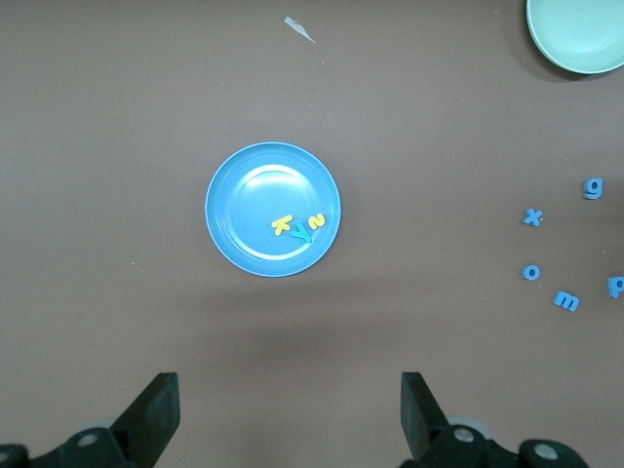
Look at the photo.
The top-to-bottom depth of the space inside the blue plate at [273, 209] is 1.8cm.
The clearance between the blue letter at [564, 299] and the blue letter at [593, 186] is 15.2cm.
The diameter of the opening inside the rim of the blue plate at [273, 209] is 18.7cm.
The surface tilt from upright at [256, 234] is 88 deg.
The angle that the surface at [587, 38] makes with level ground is 1 deg.
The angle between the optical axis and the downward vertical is 6 deg.
